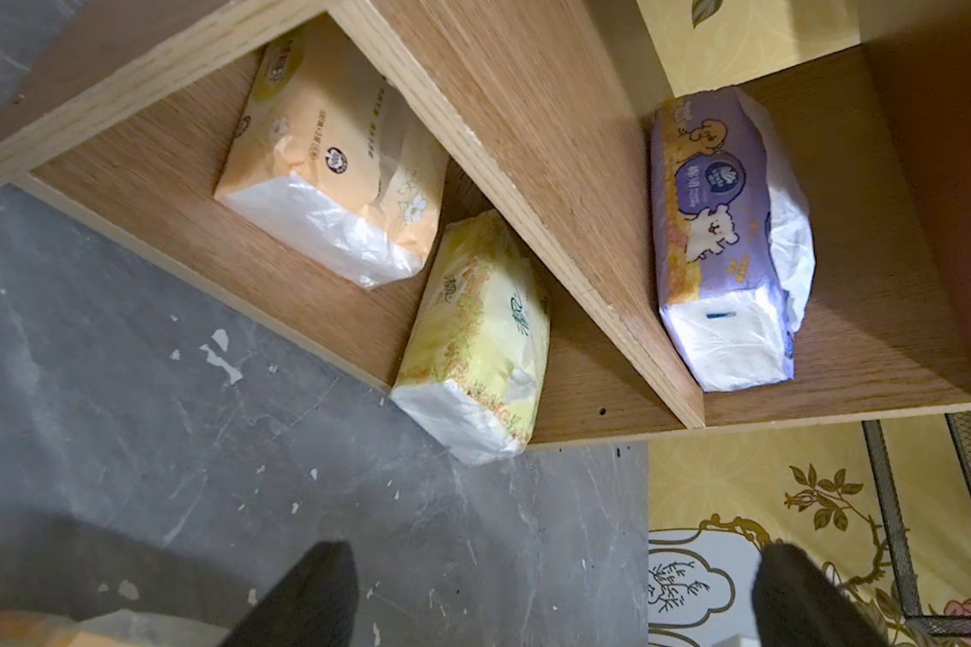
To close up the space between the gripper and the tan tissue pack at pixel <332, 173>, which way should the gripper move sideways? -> left
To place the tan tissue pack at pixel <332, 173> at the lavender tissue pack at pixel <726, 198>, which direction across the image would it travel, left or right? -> right
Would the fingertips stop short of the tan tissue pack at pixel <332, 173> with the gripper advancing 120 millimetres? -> Yes.
